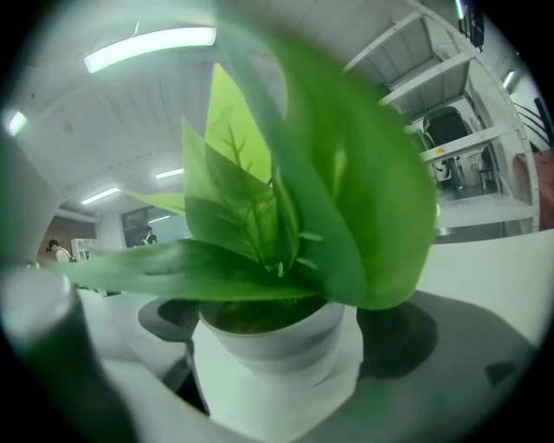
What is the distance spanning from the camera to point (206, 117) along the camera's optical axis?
1.694m

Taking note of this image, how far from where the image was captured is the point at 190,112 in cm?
145.8

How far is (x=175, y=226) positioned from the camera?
3422mm

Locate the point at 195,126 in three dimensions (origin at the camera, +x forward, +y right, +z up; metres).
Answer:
(1.781, -1.424, 1.621)

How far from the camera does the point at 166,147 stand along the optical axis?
1.892 m

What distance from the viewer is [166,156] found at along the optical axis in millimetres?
2098

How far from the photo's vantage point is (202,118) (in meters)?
1.668

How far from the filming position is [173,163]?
2408 mm

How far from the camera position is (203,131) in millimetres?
1970

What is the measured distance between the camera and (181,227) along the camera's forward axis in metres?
3.466
